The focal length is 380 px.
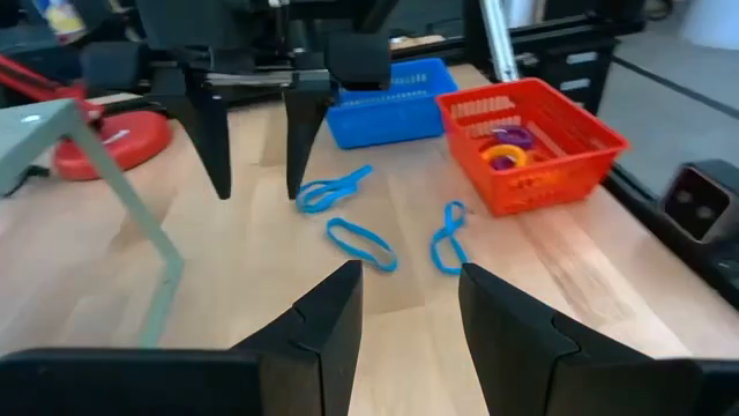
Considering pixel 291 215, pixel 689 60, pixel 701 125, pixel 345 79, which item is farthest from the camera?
pixel 689 60

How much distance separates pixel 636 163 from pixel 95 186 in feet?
6.417

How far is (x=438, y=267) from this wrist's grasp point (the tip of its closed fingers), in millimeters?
185

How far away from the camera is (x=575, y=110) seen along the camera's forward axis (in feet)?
1.088

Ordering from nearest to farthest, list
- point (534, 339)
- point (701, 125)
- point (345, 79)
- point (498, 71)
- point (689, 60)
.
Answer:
1. point (534, 339)
2. point (345, 79)
3. point (498, 71)
4. point (701, 125)
5. point (689, 60)

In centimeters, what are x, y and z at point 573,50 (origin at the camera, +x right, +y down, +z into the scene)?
(32.3, -26.0, 59.8)

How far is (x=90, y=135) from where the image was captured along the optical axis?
25.8cm

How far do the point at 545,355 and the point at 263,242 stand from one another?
0.307 metres

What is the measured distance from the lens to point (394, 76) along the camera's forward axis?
1.594ft

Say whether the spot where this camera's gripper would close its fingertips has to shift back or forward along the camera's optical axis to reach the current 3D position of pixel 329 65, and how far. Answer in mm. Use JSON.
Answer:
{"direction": "forward", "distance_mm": 123}

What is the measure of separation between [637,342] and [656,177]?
1.718 m

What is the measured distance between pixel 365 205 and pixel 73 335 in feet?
0.848

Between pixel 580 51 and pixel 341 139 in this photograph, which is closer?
pixel 341 139

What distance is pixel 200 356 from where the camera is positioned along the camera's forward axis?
3.6cm

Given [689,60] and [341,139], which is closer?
[341,139]

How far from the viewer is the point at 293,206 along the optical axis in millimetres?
374

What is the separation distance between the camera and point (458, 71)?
1.931ft

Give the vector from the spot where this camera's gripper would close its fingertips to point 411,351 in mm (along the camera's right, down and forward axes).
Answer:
(15, 71, 131)

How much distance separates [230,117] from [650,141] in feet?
6.483

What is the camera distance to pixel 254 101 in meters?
0.590

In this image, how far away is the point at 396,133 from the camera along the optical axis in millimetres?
429

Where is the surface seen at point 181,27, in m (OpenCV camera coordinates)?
(-0.099, -0.096, 0.192)

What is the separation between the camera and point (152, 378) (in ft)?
0.119

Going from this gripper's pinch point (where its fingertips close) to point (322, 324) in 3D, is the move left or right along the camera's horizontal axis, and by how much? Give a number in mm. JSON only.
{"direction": "left", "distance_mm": 19}

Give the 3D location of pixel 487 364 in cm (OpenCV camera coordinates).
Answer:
(2.6, 3.4, 8.4)

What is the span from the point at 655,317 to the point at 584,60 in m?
0.518

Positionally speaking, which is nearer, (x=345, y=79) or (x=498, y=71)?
(x=345, y=79)
